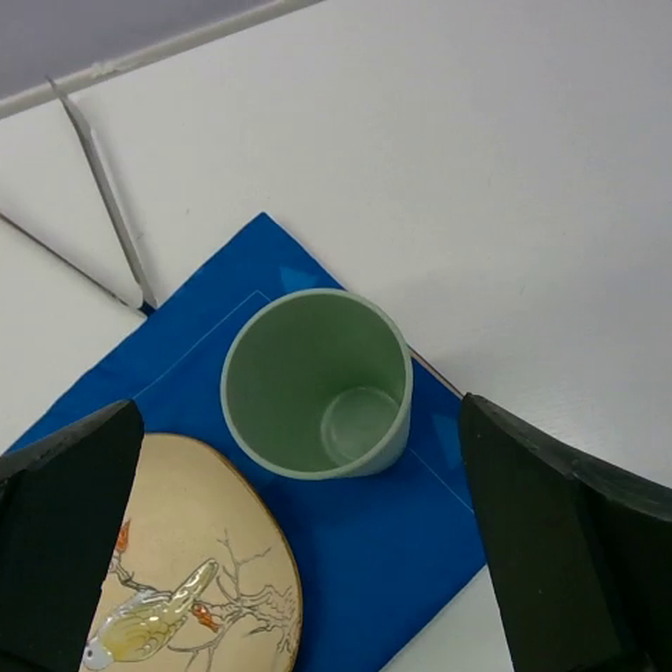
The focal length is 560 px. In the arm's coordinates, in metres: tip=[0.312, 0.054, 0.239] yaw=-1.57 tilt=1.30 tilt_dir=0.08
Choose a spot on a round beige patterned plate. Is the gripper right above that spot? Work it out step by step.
Round beige patterned plate: at (200, 595)
Where the gripper would land: (360, 469)
Error right in the picture ~ -0.126 m
Error up in the picture ~ -0.049 m
Picture right, in the arm's axes = (cos(yaw), sin(yaw)) = (cos(-1.57), sin(-1.57)) = (0.001, -1.000)
Picture up, in the arm's axes = (-sin(yaw), cos(yaw)) = (1.000, 0.001)
Move = error right * picture right + error up * picture up = -0.126 * (0.001, -1.000) + (-0.049) * (1.000, 0.001) = (-0.049, 0.126) m
Goal = tip + move = (0.312, 0.054) + (-0.049, 0.126) = (0.263, 0.180) m
Length of the move = sqrt((-0.049)**2 + 0.126**2) = 0.135 m
Lined up (within 0.02 m)? 0.135 >= 0.02, so no
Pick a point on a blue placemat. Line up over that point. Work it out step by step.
Blue placemat: at (385, 545)
Where the gripper would land: (360, 469)
Error right in the picture ~ -0.011 m, after correcting for the viewing angle (in raw pixels, the point is right of the landing spot)
Error up in the picture ~ -0.021 m
Picture right, in the arm's axes = (cos(yaw), sin(yaw)) = (cos(-1.57), sin(-1.57)) = (0.001, -1.000)
Picture up, in the arm's axes = (-sin(yaw), cos(yaw)) = (1.000, 0.001)
Move = error right * picture right + error up * picture up = -0.011 * (0.001, -1.000) + (-0.021) * (1.000, 0.001) = (-0.021, 0.011) m
Goal = tip + move = (0.312, 0.054) + (-0.021, 0.011) = (0.291, 0.065) m
Length of the move = sqrt((-0.021)**2 + 0.011**2) = 0.024 m
Already lined up (within 0.02 m)? 0.024 >= 0.02, so no
